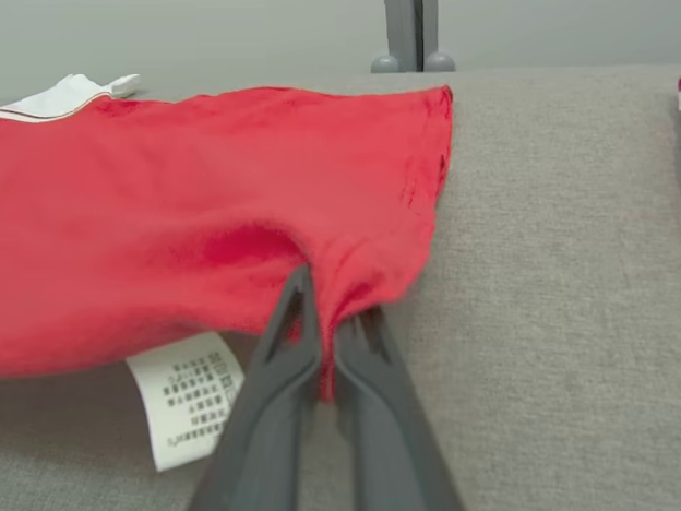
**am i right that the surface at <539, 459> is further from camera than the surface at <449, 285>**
No

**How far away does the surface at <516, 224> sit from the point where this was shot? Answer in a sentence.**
Along the camera's viewing axis, the surface at <516, 224> is 27 cm out.

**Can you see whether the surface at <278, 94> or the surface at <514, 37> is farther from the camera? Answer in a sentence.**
Of the surface at <278, 94> and the surface at <514, 37>, the one with the larger depth is the surface at <514, 37>.

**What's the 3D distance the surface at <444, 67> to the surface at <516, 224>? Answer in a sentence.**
The surface at <444, 67> and the surface at <516, 224> are 48 cm apart.

